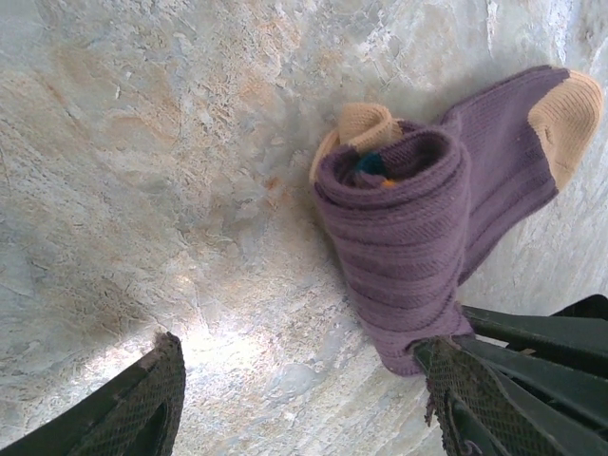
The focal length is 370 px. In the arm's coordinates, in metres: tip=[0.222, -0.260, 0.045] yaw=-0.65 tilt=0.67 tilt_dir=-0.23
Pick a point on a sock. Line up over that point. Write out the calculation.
Sock: at (414, 213)
Going straight down, the gripper lands at: (239, 306)
Offset right in the image ≈ 0.035 m
Offset up in the image ≈ 0.034 m
Image right, in the arm's axes = (cos(yaw), sin(yaw)) = (cos(-0.65), sin(-0.65)) = (0.796, -0.605)
Image up, in the arm's axes = (-sin(yaw), cos(yaw)) = (0.605, 0.796)
Move = offset right × image right + offset up × image up = 0.035 × (0.796, -0.605) + 0.034 × (0.605, 0.796) = (0.048, 0.006) m
Target = tip + move = (0.222, -0.260) + (0.048, 0.006) = (0.270, -0.254) m
Distance to move = √(0.048² + 0.006²) = 0.048 m
Lined up before moving (within 0.02 m)? 0.048 ≥ 0.02, so no
